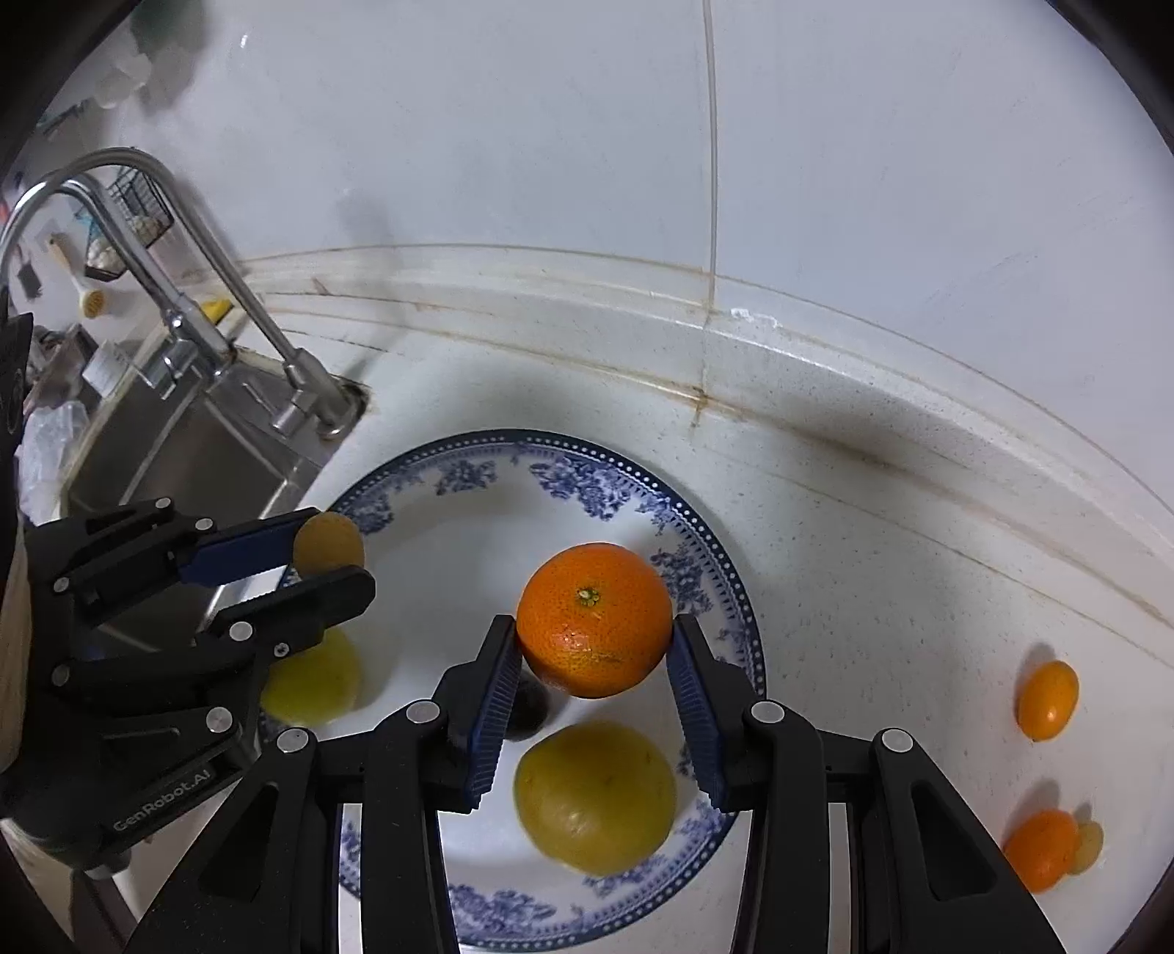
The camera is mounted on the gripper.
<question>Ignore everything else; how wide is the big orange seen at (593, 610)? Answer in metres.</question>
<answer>About 0.038 metres, judging by the image.</answer>
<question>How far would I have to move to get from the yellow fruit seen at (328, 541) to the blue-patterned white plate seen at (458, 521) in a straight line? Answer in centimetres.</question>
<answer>Just about 6.9 centimetres.</answer>
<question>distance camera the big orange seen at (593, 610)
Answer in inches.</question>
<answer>I'd estimate 4.0 inches.</answer>
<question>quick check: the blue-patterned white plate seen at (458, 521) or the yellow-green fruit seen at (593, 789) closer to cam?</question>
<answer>That's the yellow-green fruit.</answer>
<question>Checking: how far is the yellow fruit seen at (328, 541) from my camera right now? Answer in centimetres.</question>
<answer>Its depth is about 13.1 centimetres.</answer>
